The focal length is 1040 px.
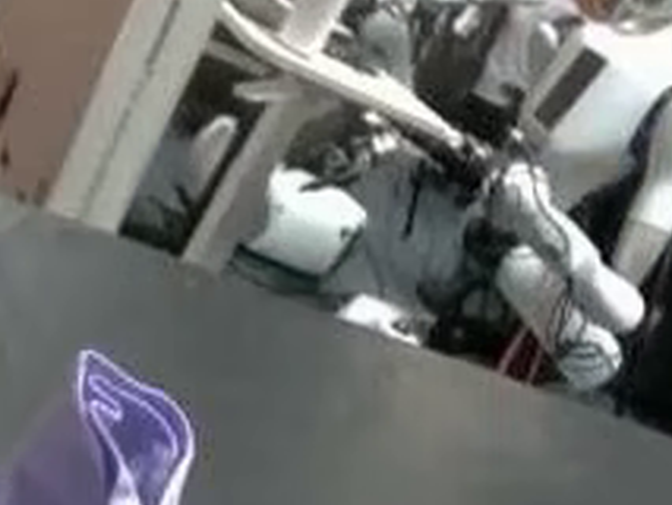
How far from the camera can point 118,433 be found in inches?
9.88

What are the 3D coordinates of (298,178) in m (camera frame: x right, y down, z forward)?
(-0.122, -0.210, 3.072)

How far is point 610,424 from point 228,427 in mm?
427

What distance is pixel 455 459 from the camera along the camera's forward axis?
0.636 metres

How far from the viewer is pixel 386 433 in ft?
2.007

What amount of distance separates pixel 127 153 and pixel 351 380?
820mm

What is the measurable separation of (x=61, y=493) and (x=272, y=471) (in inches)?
10.21

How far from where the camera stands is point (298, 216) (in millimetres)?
3113

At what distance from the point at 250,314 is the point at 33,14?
1159 mm

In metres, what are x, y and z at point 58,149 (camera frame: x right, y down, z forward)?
(-0.376, -0.141, 1.382)

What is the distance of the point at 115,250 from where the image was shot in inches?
24.30

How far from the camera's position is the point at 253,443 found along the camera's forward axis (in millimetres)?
514

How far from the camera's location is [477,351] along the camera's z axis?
247.9 cm

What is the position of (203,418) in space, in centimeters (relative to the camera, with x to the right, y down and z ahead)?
(-6.6, 8.2, 50.8)

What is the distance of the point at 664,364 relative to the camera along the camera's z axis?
8.516ft

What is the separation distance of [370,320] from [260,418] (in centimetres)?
192.6

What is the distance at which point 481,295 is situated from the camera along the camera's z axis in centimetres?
253.2
